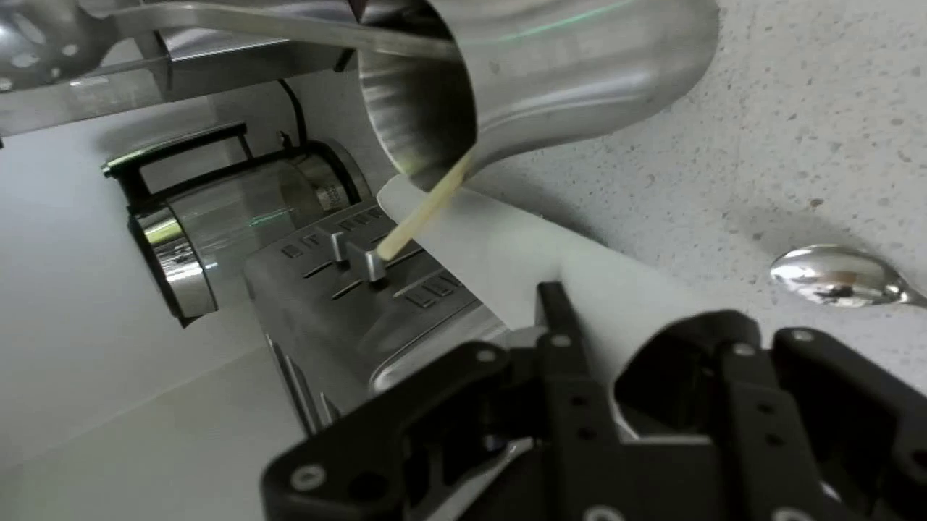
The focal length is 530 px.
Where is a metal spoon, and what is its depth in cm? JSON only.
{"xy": [833, 274], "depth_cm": 25.1}
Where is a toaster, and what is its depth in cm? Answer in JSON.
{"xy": [341, 289], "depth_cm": 35.8}
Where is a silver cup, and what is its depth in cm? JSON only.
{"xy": [579, 66], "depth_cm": 22.2}
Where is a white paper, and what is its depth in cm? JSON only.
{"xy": [609, 289], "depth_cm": 14.8}
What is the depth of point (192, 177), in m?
0.655
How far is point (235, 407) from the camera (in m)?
0.731
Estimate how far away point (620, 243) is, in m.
0.369
